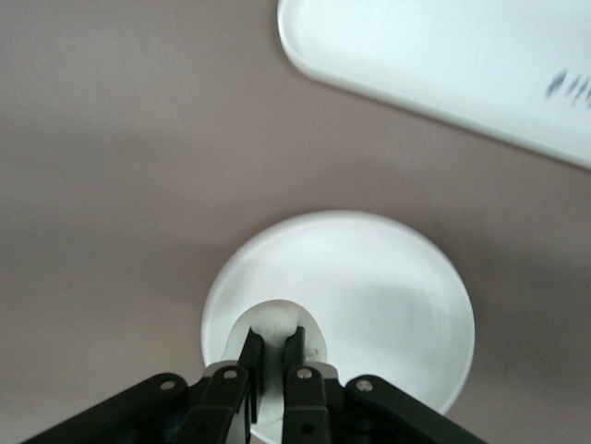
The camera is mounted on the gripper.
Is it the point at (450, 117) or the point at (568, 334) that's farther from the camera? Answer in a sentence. From the camera's viewpoint, the farther of the point at (450, 117) and the point at (568, 334) is the point at (568, 334).
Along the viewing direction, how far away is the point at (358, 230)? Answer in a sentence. The distance from the camera to the point at (358, 230) is 24.6 cm.
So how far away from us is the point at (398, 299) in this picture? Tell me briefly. The camera depth at the point at (398, 299) is 26.2 cm.
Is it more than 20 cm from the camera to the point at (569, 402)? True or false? True
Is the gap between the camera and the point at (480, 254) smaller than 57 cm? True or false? True
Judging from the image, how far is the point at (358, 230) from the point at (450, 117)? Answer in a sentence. The real-world distance between the point at (358, 230) and the point at (450, 117) is approximately 9.7 cm.
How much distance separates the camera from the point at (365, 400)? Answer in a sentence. Relative to the camera, the point at (365, 400) sits at a depth of 10.4 cm.
